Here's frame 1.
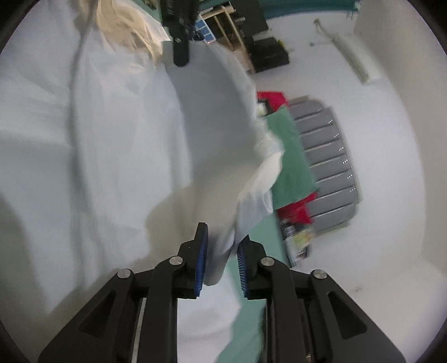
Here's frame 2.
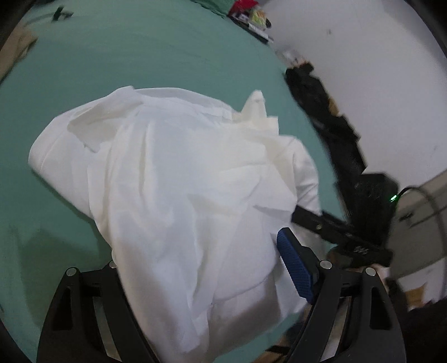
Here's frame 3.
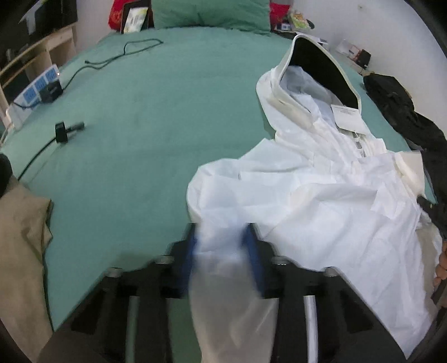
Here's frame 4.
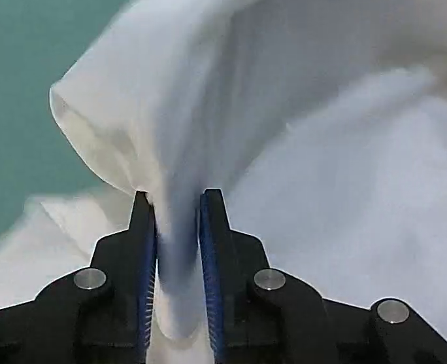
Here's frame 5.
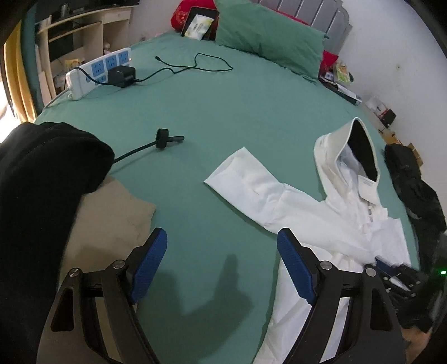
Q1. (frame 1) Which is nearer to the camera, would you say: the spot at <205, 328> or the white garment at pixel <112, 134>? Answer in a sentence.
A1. Of the spot at <205, 328> and the white garment at pixel <112, 134>, the shallower in depth is the white garment at pixel <112, 134>.

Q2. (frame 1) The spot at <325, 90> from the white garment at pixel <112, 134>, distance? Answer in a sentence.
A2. The 3D distance between the spot at <325, 90> and the white garment at pixel <112, 134> comes to 219.2 cm.

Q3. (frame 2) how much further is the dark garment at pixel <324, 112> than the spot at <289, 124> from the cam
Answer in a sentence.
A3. The camera's distance to the dark garment at pixel <324, 112> is greater than its distance to the spot at <289, 124> by 17.6 cm.

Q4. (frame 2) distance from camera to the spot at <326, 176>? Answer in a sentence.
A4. The picture puts the spot at <326, 176> at a depth of 45.1 cm.

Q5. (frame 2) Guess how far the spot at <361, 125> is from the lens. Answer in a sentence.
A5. Seen from the camera, the spot at <361, 125> lies at a depth of 141.3 cm.

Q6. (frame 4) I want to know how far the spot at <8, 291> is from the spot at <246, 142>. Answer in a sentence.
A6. Measured point to point, the spot at <8, 291> and the spot at <246, 142> are 12.1 cm apart.

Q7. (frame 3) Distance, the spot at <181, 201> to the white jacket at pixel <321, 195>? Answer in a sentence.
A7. The distance of the spot at <181, 201> from the white jacket at pixel <321, 195> is about 12.1 cm.

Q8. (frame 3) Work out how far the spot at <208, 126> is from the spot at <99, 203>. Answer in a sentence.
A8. The spot at <208, 126> and the spot at <99, 203> are 13.6 cm apart.

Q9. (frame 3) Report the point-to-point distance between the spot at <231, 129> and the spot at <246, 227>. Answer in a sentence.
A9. The vector from the spot at <231, 129> to the spot at <246, 227> has a length of 11.3 cm.

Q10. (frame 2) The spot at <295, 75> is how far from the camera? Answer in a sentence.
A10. The distance from the camera to the spot at <295, 75> is 62.8 cm.

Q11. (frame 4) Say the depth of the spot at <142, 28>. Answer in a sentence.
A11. The spot at <142, 28> lies at roughly 11.2 cm from the camera.

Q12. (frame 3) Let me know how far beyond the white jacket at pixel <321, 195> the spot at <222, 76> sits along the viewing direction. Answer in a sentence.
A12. The spot at <222, 76> is more remote from the camera than the white jacket at pixel <321, 195> by 12.1 cm.

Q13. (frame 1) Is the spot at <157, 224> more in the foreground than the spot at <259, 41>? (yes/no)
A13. yes

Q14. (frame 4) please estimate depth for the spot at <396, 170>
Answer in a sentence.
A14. From the lens, the spot at <396, 170> is about 17.4 cm away.

